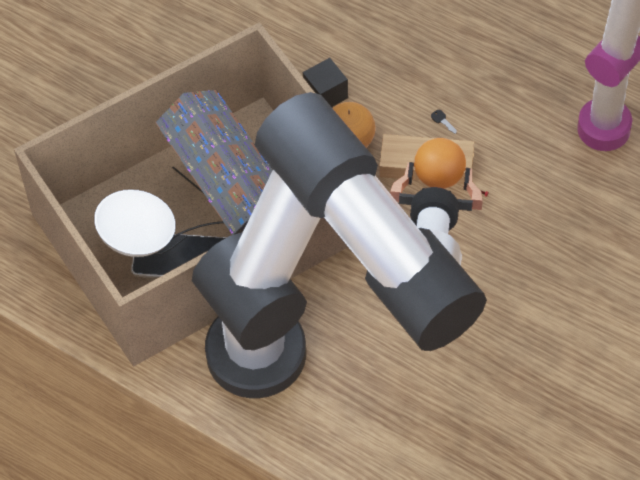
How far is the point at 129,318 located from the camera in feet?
9.00

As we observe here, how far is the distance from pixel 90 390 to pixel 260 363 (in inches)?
43.16

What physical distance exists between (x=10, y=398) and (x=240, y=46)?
3.759 ft

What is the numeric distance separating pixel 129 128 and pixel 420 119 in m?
0.44

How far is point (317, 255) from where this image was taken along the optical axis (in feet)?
9.54

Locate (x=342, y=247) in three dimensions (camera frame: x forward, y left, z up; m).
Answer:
(2.933, -0.032, -0.011)

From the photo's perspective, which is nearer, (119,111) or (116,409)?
(119,111)

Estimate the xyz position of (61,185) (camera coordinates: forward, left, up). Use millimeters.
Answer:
(2955, 373, 79)

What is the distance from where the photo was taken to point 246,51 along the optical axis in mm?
2964

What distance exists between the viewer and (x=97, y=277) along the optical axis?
274.8 cm

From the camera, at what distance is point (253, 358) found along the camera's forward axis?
277.7cm

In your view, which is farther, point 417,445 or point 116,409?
point 116,409

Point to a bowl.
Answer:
(134, 223)

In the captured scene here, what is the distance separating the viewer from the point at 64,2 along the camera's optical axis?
3189mm

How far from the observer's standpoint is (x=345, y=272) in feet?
9.58

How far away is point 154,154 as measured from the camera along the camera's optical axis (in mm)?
3031

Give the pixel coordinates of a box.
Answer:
(217, 155)

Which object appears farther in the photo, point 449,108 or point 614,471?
point 449,108

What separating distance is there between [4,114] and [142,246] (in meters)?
0.37
